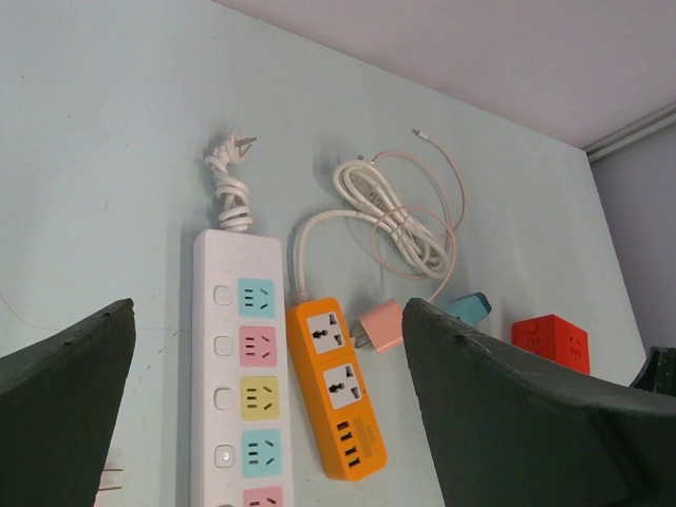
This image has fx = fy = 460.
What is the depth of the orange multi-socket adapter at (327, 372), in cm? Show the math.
True size ≈ 15.8 cm
Endpoints: (305, 302), (361, 478)
Size in the image = sqrt((361 - 305)^2 + (478 - 302)^2) = 185 px
Distance = focal length * true size / size in the image = 460 * 15.8 / 185 = 39.3 cm
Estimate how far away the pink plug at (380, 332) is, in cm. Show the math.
True size ≈ 4.2 cm
Endpoints: (368, 310), (389, 348)
Size in the image = sqrt((389 - 368)^2 + (348 - 310)^2) = 43 px
Distance = focal length * true size / size in the image = 460 * 4.2 / 43 = 44.9 cm
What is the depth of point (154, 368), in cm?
37.1
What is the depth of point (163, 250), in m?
0.407
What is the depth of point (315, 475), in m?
0.401
